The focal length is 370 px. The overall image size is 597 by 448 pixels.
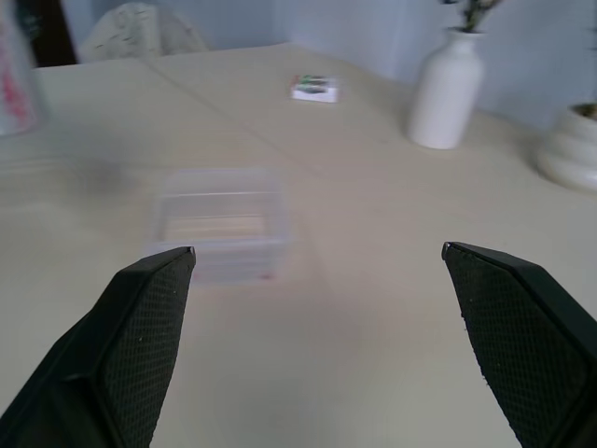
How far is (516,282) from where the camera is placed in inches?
2.80

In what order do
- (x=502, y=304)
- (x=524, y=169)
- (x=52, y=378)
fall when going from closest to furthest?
1. (x=52, y=378)
2. (x=502, y=304)
3. (x=524, y=169)

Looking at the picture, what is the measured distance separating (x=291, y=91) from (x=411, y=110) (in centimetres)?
23.1

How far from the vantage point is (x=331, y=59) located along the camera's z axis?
0.803 m

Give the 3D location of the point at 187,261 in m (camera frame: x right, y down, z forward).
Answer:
(-0.028, 0.010, 0.099)

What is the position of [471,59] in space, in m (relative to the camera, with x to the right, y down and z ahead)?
(0.208, -0.189, 0.417)

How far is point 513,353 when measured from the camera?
2.80 inches

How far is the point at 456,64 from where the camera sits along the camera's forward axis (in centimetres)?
41.9

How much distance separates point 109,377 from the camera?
57 millimetres

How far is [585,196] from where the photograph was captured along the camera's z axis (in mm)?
412

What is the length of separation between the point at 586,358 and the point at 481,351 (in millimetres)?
28

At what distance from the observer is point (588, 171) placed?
399 mm

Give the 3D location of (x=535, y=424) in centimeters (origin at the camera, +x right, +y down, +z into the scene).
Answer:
(4.4, 3.6, 6.5)

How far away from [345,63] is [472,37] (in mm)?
416

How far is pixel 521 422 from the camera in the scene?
0.069m

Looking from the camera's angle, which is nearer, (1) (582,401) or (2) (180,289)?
(1) (582,401)

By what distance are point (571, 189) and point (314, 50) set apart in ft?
2.025

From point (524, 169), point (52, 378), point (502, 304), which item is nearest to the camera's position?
point (52, 378)

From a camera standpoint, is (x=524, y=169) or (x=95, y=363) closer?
(x=95, y=363)

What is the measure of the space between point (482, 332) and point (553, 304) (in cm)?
2.1

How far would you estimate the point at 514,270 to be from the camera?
73mm

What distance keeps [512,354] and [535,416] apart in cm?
1.1
